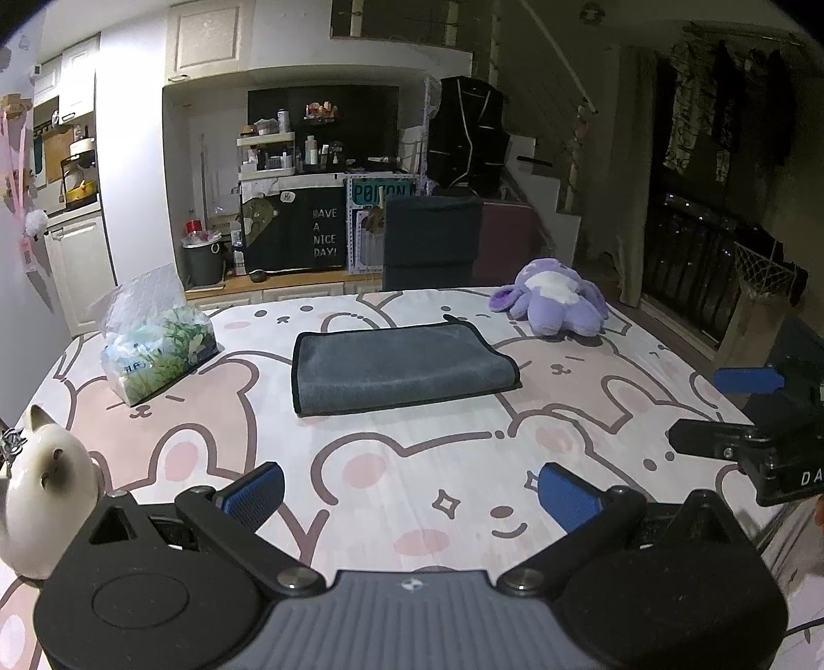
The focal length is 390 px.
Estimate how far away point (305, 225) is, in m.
2.057
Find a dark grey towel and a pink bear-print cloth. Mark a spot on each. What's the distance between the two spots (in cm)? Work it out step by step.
Dark grey towel: pixel (399, 369), depth ≈ 52.9 cm
Pink bear-print cloth: pixel (412, 474), depth ≈ 39.3 cm
Offset across the image ≈ 11.4 cm
Depth offset = 52.9 - 39.3 = 13.6 cm
Distance = sqrt(offset across the image^2 + depth offset^2) = sqrt(11.4^2 + 13.6^2) = 17.7 cm
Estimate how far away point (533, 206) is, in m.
2.231
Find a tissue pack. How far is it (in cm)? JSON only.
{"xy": [155, 351], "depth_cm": 44.5}
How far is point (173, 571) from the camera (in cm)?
5.3
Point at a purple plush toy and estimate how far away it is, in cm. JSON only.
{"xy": [554, 304], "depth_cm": 63.5}
